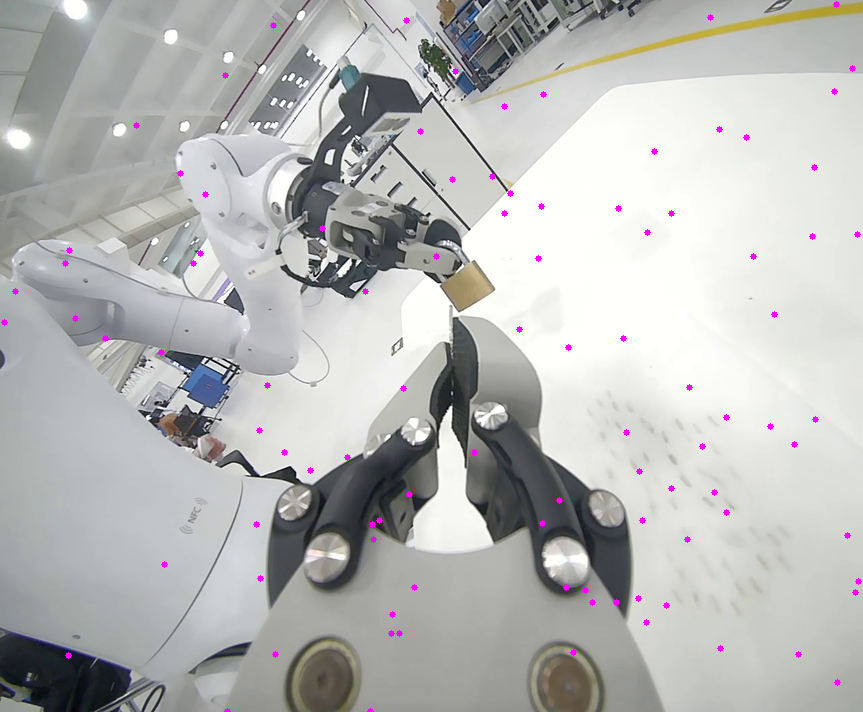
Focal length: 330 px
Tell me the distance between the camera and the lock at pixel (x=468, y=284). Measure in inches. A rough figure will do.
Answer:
11 in
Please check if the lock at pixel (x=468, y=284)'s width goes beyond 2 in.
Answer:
No
